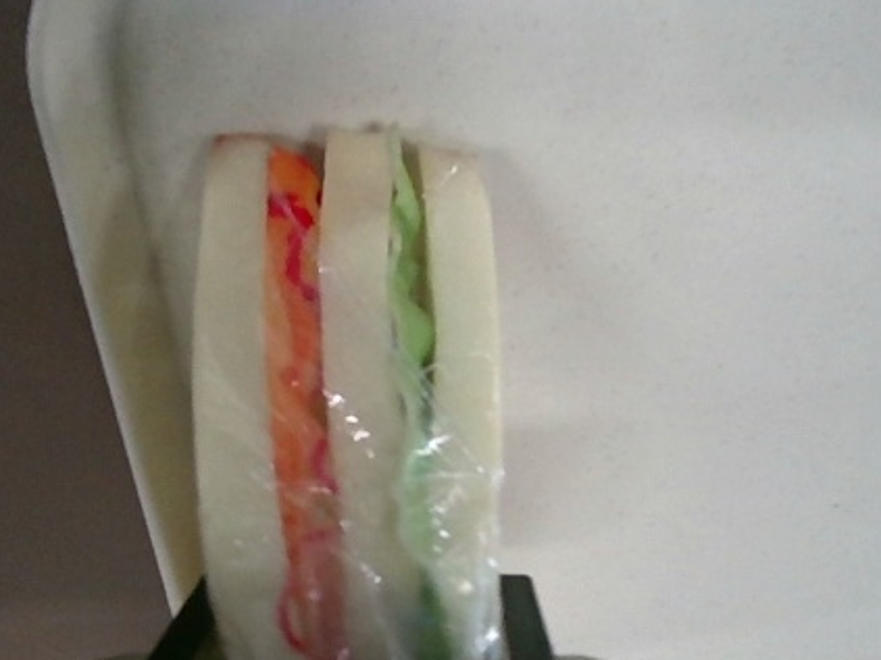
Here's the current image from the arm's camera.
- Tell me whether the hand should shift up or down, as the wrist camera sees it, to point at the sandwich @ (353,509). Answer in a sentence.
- Head up to aim at the sandwich @ (353,509).
